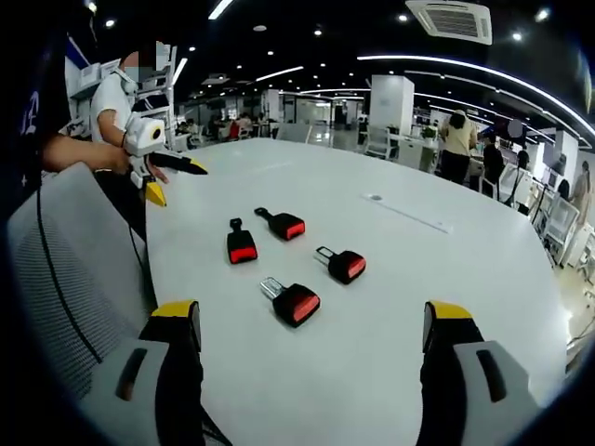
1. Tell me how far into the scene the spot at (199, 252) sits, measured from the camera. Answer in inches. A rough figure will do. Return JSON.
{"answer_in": 14}
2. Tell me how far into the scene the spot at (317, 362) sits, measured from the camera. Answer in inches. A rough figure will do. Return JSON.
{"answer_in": 7}
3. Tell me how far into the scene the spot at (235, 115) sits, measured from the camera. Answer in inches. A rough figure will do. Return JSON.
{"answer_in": 240}
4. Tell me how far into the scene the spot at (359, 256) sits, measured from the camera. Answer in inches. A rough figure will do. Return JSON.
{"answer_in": 13}
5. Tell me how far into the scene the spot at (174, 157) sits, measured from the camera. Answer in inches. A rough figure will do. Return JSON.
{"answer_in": 12}
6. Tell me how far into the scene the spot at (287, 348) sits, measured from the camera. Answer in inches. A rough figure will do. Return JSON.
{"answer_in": 8}
